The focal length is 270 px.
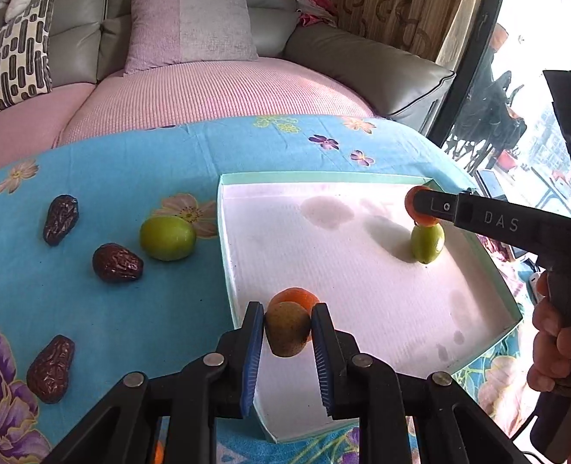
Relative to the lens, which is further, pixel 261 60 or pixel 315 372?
pixel 261 60

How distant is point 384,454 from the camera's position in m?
0.039

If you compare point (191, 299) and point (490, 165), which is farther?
point (490, 165)

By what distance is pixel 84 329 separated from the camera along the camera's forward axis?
153 millimetres

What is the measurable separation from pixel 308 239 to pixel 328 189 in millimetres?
77

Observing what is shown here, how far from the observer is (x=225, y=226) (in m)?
0.247

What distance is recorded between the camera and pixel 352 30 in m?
1.036

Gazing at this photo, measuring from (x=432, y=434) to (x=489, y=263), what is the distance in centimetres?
29.6

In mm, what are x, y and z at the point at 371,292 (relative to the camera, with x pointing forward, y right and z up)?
(226, 78, -54)

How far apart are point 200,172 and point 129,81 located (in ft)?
1.561

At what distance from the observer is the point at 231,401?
0.203 ft

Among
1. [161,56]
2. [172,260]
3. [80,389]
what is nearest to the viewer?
[80,389]

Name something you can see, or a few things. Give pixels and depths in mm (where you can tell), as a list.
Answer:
- white tray [366,281]: 233 mm
- small orange [301,297]
- brownish-green oval fruit [286,335]: 108 mm
- blue floral cloth [237,143]: 352 mm

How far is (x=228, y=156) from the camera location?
12.90 inches

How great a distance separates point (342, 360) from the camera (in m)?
0.077

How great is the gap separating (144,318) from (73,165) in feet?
0.864

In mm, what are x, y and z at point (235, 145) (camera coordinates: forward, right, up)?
(350, -69, 121)

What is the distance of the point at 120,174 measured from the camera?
0.276 meters
